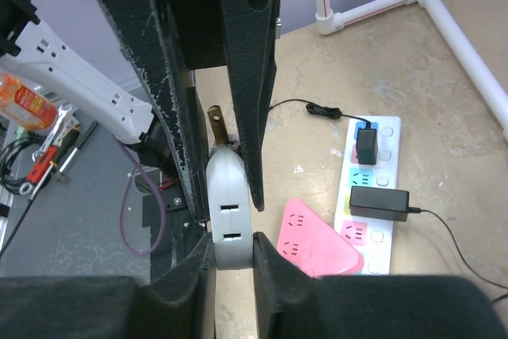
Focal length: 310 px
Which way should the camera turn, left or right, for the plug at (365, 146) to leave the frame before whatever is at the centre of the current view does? Left
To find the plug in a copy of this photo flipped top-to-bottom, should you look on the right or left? Right
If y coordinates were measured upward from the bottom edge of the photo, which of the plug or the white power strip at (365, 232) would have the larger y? The plug
